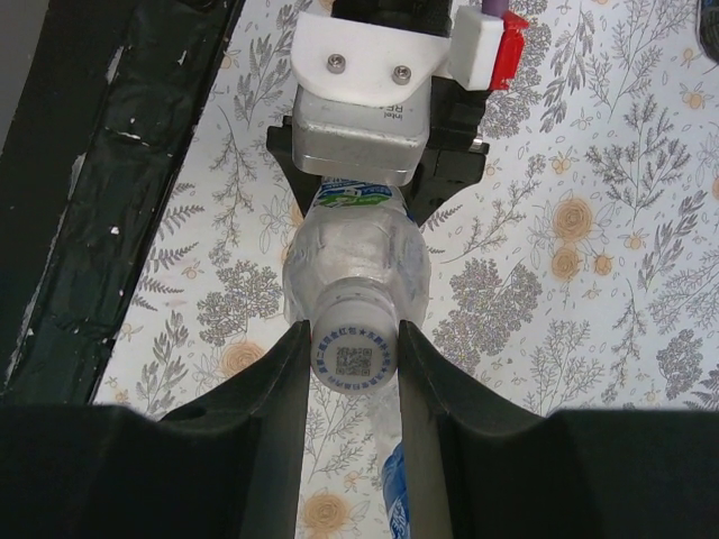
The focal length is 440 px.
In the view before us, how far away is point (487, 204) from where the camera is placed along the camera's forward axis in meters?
0.395

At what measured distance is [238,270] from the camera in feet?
1.239

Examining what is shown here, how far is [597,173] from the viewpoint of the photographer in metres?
0.403

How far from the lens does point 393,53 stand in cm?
13.6

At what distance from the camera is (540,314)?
421mm

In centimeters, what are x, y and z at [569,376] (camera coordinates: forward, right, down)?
(43.6, 20.8, 10.2)

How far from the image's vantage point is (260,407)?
0.254 feet

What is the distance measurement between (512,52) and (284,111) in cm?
27.2

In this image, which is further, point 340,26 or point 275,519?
point 340,26

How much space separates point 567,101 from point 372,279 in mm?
328

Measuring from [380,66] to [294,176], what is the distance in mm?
98

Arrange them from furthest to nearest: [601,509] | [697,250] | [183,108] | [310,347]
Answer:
[697,250] → [183,108] → [310,347] → [601,509]

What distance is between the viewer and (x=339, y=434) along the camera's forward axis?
416mm

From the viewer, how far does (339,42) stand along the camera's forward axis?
0.135 meters

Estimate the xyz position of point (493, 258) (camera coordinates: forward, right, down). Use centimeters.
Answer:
(40.5, 12.3, -1.4)

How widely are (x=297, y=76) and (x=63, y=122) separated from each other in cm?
30.4

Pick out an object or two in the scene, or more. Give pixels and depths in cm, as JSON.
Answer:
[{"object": "white cap", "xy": [353, 350], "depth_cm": 13.1}]

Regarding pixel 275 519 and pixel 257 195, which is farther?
pixel 257 195
